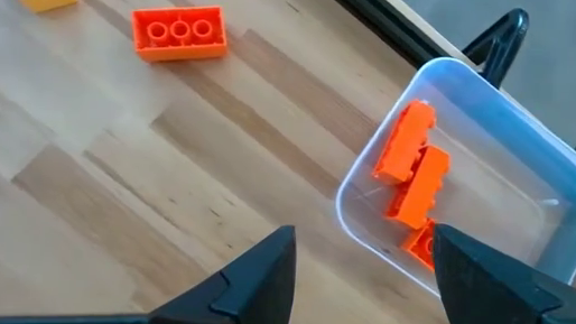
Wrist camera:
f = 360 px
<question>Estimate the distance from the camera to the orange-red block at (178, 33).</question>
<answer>The orange-red block at (178, 33) has a depth from the camera of 27.4 centimeters.</answer>
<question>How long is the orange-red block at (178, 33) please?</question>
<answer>The estimated length of the orange-red block at (178, 33) is 6.5 centimeters.</answer>
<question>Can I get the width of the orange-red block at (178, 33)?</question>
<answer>The width across the orange-red block at (178, 33) works out to 3.7 centimeters.</answer>
